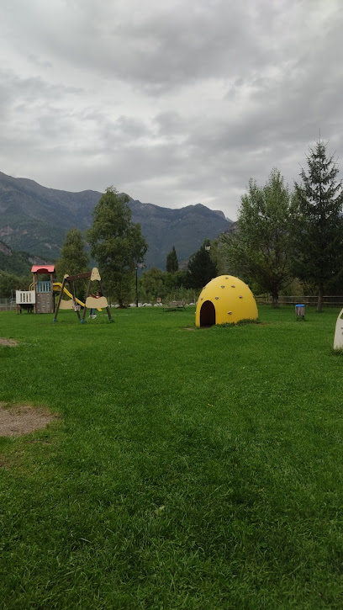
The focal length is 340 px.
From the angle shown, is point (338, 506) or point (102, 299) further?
point (102, 299)

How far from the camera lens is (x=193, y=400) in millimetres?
5289

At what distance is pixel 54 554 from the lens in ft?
7.61

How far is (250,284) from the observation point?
46.5m

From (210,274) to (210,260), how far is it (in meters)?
4.15

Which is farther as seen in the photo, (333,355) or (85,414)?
(333,355)

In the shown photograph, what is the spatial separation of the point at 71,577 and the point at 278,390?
4339mm

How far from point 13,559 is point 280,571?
179cm

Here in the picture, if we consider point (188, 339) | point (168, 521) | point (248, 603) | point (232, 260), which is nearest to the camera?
point (248, 603)

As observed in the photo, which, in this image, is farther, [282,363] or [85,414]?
[282,363]

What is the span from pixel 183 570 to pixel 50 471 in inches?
65.5

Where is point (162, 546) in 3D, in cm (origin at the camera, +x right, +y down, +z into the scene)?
(-6, 173, 241)

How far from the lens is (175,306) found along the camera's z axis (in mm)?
29672

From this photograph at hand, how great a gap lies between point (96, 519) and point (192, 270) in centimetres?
5493

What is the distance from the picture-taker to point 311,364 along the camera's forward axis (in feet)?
24.2

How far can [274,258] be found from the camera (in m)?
30.2

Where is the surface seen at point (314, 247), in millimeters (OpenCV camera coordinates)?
(10758, -4290, 25266)

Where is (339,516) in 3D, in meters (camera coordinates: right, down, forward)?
(1.36, 1.71, 2.73)

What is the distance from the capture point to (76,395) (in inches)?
221

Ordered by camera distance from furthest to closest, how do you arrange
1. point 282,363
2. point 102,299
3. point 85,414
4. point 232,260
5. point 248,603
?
point 232,260 > point 102,299 > point 282,363 > point 85,414 > point 248,603

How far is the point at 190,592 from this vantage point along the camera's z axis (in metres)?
2.09

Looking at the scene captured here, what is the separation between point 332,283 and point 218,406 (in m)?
23.3

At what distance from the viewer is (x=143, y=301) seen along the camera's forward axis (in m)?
52.7
